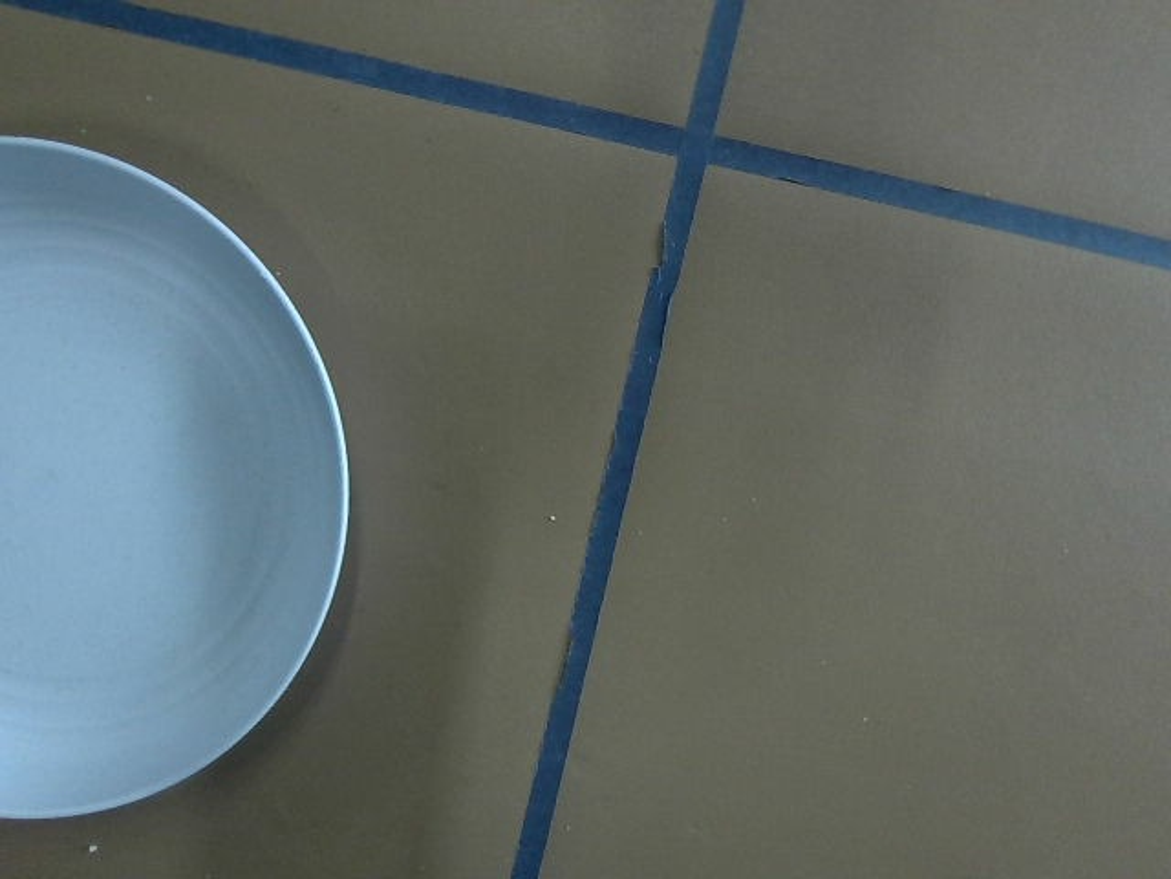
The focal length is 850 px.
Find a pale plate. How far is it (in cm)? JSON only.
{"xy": [176, 486], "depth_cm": 30.2}
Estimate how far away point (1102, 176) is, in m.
0.300
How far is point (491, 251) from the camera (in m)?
0.302
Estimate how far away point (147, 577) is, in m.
0.303
